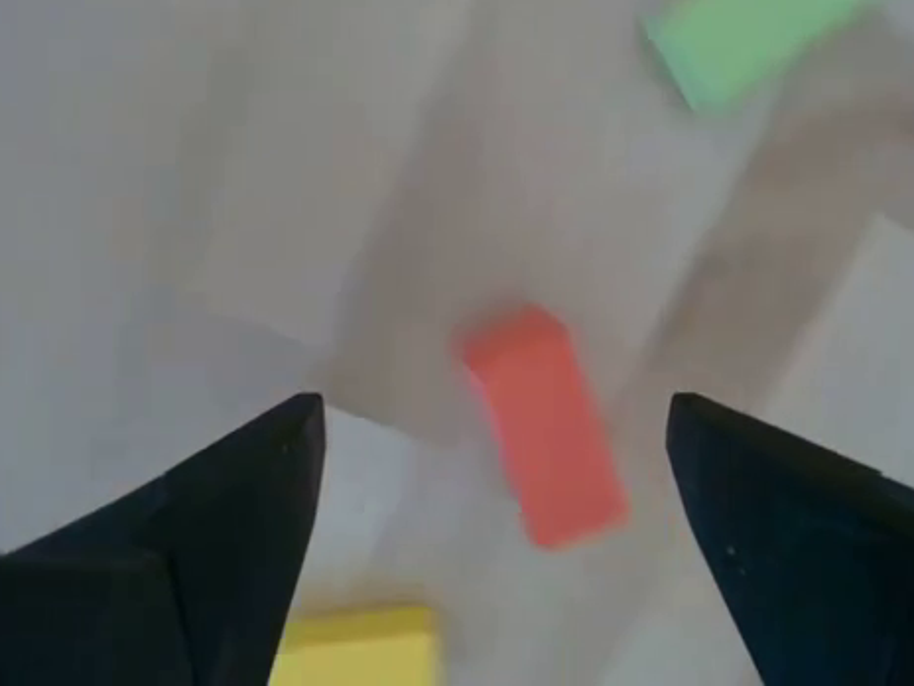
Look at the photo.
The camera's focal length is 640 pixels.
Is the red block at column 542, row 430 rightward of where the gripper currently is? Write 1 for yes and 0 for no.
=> 1
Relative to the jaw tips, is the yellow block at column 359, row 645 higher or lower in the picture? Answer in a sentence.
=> In the picture, the yellow block at column 359, row 645 appears lower than the jaw tips.
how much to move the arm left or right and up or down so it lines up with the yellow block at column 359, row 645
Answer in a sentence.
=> The in-plane displacement between the gripper axis and the yellow block at column 359, row 645 amounts to 3.2 cm to the left and 11.6 cm down.
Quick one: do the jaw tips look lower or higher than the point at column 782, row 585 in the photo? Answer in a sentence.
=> The jaw tips are higher in the photo.
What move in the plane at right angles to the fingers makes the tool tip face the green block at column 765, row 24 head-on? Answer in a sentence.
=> For a straight-on approach to the green block at column 765, row 24, shift the end effector 8.2 cm to the right and 7.3 cm up.
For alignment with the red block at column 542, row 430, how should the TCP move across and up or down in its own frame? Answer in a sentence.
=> In gripper coordinates, pointing the fingers straight at the red block at column 542, row 430 calls for a shift of 2.2 cm to the right and 3.2 cm down.
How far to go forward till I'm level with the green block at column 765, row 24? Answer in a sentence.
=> Along the gripper's pointing direction, the green block at column 765, row 24 lies ahead of the fingertips by 9.4 cm.
